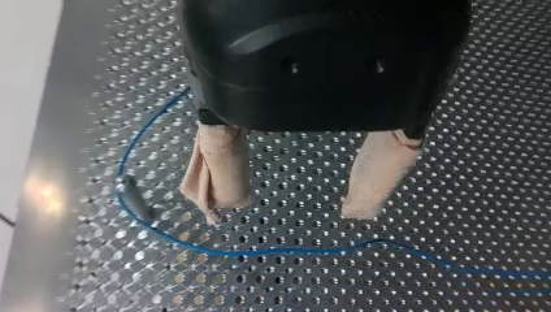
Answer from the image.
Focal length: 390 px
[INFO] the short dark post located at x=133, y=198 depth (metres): 0.270
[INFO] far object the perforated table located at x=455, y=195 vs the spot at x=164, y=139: perforated table located at x=455, y=195
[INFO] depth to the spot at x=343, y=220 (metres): 0.443
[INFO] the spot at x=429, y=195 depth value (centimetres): 47.7
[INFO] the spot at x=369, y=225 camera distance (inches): 17.7
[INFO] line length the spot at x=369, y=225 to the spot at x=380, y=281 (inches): 2.5
